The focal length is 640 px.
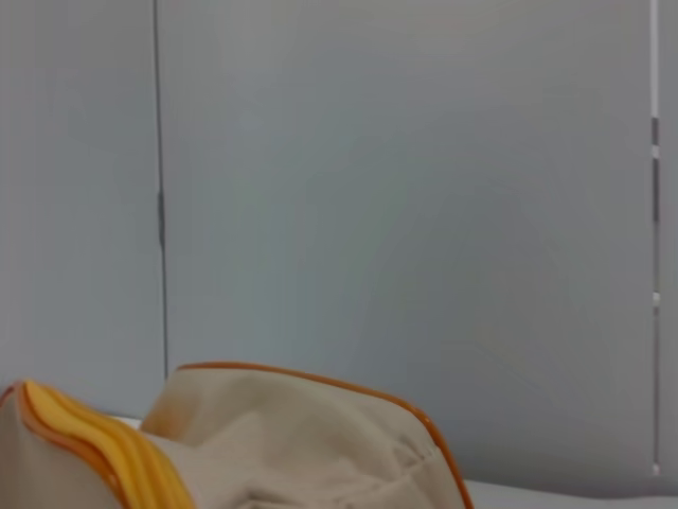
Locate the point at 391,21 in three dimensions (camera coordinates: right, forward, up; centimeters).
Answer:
(3.5, 49.9, 18.1)

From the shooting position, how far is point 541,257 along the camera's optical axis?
489mm

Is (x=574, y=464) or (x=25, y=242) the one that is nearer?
(x=574, y=464)

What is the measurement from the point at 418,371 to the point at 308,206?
169 millimetres

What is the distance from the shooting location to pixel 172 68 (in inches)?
23.34

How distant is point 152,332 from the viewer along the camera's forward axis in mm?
641

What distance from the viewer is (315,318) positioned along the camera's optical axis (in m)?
0.567

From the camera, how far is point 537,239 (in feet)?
1.601

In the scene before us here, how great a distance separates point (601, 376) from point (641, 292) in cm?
7.0

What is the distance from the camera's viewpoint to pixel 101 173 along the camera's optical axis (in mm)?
639

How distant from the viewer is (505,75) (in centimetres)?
47.9

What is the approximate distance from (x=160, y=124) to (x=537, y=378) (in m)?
0.404

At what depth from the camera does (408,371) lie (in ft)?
1.778

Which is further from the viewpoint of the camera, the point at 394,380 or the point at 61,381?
the point at 61,381

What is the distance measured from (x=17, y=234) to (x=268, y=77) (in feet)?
1.145

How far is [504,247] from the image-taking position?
49.8 cm

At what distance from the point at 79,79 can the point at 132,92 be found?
0.068 metres

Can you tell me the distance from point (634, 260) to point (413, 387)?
20.0 centimetres

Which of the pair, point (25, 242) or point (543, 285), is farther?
point (25, 242)

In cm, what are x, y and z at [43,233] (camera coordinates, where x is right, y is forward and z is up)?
(-31.8, 68.1, 2.3)

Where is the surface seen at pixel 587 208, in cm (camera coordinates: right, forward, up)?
(17.6, 47.0, 3.5)
